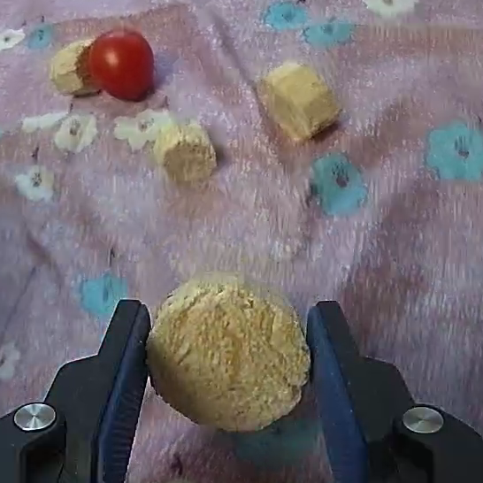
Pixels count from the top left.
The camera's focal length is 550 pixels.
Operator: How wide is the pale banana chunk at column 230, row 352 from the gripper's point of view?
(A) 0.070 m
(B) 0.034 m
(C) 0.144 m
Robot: (B)
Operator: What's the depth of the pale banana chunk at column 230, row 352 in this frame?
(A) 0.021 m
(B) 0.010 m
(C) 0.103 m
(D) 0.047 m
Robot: (C)
